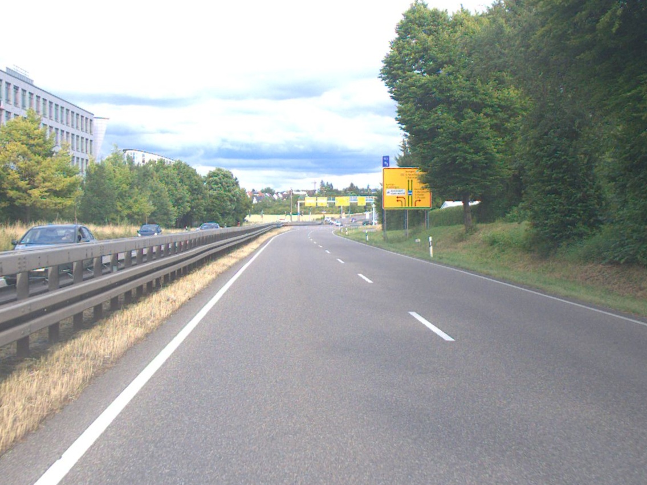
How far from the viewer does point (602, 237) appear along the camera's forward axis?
31239 millimetres

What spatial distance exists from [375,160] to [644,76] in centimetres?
4975

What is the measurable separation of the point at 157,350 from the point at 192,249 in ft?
50.0

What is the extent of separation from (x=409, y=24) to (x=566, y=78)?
85.6ft

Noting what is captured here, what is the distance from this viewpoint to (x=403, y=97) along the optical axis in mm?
53152

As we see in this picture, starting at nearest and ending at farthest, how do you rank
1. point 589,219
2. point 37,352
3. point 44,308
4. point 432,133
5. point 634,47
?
point 44,308
point 37,352
point 634,47
point 589,219
point 432,133

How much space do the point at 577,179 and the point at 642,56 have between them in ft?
33.9

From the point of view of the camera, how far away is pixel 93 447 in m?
6.23

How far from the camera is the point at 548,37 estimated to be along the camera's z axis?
26.0 m

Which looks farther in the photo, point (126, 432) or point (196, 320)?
point (196, 320)

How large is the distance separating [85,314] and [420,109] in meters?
42.0

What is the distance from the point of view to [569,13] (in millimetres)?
25404

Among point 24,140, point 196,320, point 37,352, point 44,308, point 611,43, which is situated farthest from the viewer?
point 24,140

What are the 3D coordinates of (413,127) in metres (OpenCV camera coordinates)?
(5.33, -6.47, 54.44)

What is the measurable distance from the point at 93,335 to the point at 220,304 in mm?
5754

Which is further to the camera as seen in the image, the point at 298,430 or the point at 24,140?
the point at 24,140

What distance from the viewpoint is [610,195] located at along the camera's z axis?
33.7 m

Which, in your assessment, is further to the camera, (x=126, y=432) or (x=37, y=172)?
(x=37, y=172)

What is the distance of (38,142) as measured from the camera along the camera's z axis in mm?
78443

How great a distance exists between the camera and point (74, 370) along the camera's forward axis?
29.5 feet

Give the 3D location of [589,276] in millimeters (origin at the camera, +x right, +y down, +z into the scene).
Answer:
(8406, 1013, 29309)

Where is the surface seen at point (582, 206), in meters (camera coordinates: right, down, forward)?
(9.49, -1.29, 33.92)

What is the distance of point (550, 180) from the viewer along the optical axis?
1389 inches
